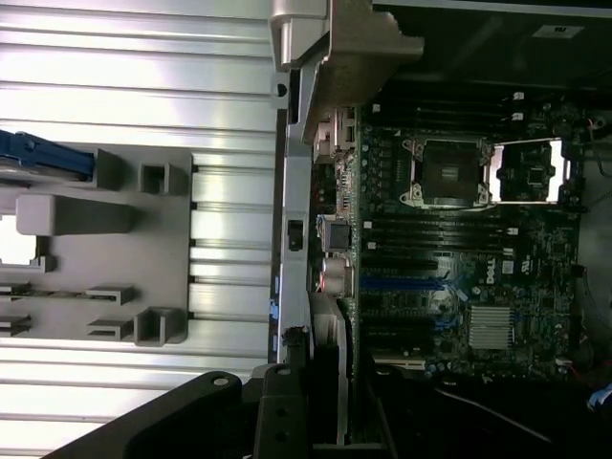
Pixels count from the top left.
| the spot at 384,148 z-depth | 381 millimetres |
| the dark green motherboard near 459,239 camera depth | 390 millimetres |
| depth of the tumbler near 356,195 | no tumbler visible |
